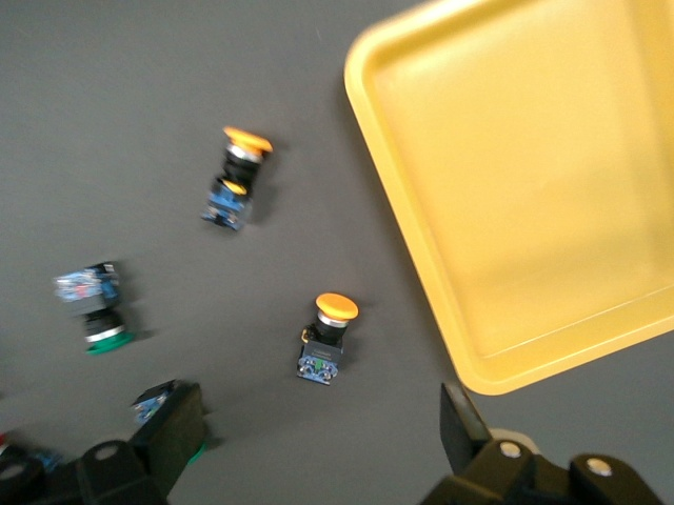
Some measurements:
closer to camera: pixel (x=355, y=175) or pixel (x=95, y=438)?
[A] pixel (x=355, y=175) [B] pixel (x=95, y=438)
[A] pixel (x=355, y=175)
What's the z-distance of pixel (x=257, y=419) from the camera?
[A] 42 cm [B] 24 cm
[A] 42 cm
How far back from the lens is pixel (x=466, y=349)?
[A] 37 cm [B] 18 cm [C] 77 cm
[A] 37 cm
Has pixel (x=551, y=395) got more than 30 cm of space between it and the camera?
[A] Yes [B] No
[A] Yes
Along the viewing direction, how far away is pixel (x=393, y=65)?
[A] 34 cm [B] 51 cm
[A] 34 cm
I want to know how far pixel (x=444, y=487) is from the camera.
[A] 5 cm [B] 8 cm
[B] 8 cm
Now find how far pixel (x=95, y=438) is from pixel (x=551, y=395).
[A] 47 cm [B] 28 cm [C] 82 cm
[A] 47 cm
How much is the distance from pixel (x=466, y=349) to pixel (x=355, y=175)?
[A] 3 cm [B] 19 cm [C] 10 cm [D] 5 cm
[B] 19 cm
